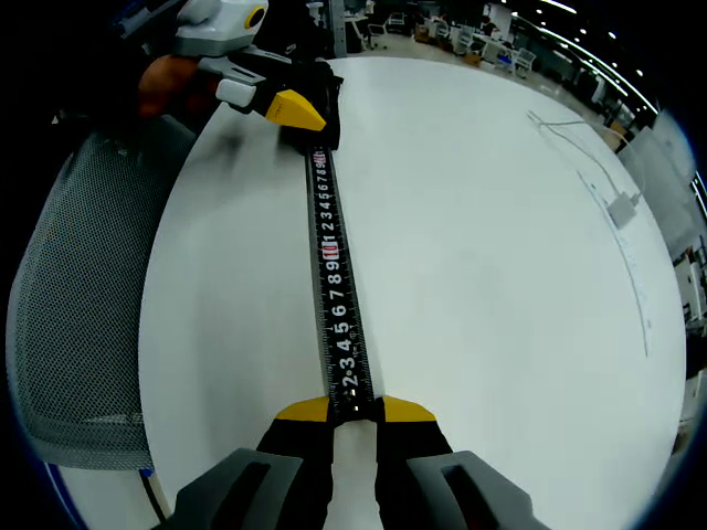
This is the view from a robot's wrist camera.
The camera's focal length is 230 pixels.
Input: Out of pixel x=191, y=241 and the blade at x=334, y=277, which one is the farther away?
Output: pixel x=191, y=241
Input: Between the blade at x=334, y=277 and pixel x=191, y=241, what's the distance? [millimetres]
Output: 138
Input: Depth of pixel x=400, y=182 from the viewer? [millimetres]
Output: 177
